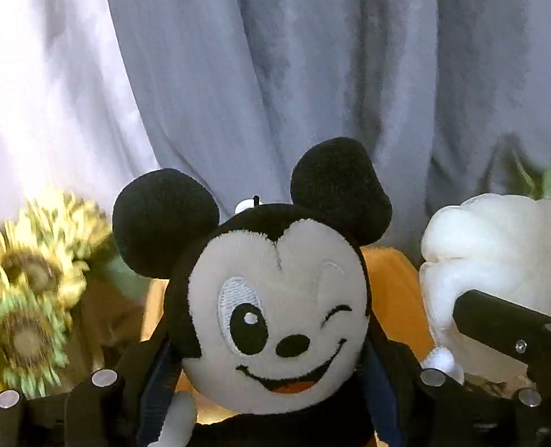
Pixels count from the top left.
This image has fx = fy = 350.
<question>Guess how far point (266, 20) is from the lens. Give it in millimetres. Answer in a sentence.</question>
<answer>In camera coordinates, point (266, 20) has a depth of 288 millimetres.</answer>
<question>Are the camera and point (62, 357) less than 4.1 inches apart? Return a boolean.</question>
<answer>False</answer>
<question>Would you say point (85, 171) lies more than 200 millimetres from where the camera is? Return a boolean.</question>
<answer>True</answer>
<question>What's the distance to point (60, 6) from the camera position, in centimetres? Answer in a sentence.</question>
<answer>Looking through the camera, point (60, 6) is about 25.2 centimetres away.</answer>
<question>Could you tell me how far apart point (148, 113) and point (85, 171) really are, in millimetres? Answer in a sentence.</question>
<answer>The segment joining point (148, 113) and point (85, 171) has a length of 104 millimetres.</answer>
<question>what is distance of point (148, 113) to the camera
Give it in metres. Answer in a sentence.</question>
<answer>The estimated depth of point (148, 113) from the camera is 0.373 metres.</answer>
